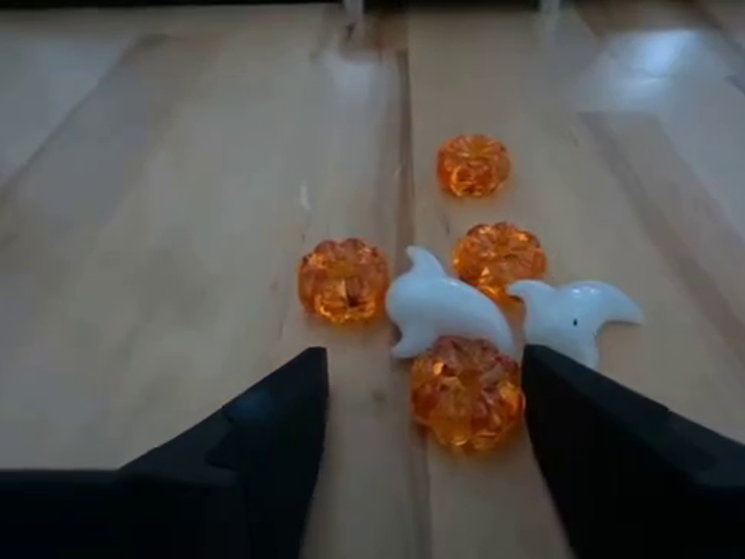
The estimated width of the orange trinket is 22 millimeters.
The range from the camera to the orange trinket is 100 millimeters.
